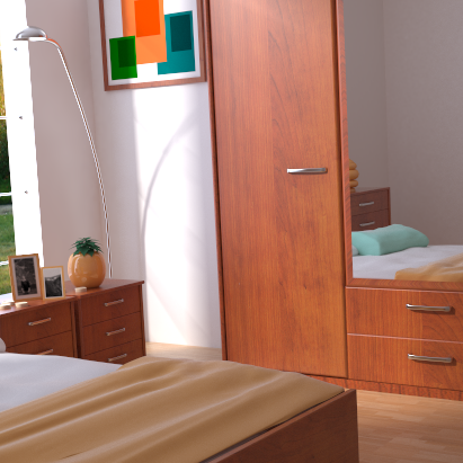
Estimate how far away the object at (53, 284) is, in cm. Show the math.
Edge pixels: (53, 266), (53, 299)
Real size ~ 13.8 cm
Apparent size = 299 - 266 = 33 px
Focal length ~ 1000 px
Depth = focal length * real size / apparent size = 1000 * 13.8 / 33 = 418.2 cm
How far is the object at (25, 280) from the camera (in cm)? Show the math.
Edge pixels: (23, 254), (28, 301)
Real size ~ 19.6 cm
Apparent size = sqrt((28 - 23)**2 + (301 - 254)**2) = 47 px
Depth = focal length * real size / apparent size = 1000 * 19.6 / 47 = 417.0 cm
